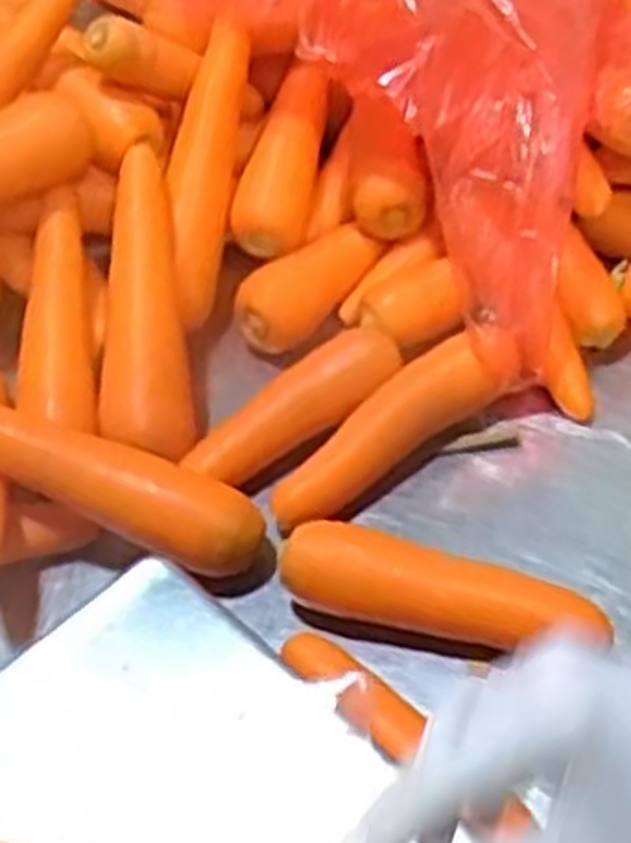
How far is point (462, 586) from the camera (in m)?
0.598
